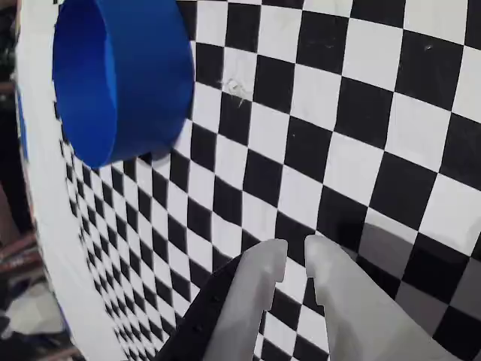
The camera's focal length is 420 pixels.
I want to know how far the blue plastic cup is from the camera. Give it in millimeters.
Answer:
157 millimeters.
